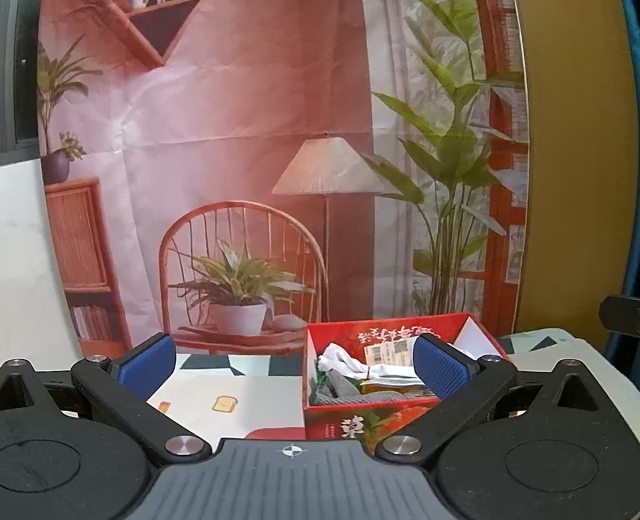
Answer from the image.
Which one is closer up, the surface at (223, 422) or the surface at (433, 258)?
the surface at (223, 422)

What's the as-the-crow-flies distance from the surface at (513, 178) to the surface at (398, 177) (centimetres)?
around 28.9 centimetres

How far does the surface at (581, 208) lie from the point of view of this shot (centimetres)?
around 71.0 centimetres

Where along the depth axis is the surface at (513, 178), counting from the camera (centimetres)?
around 77.8 centimetres

Estimate the camera's range to the surface at (398, 177). Measure in centimetres.
around 78.6 centimetres

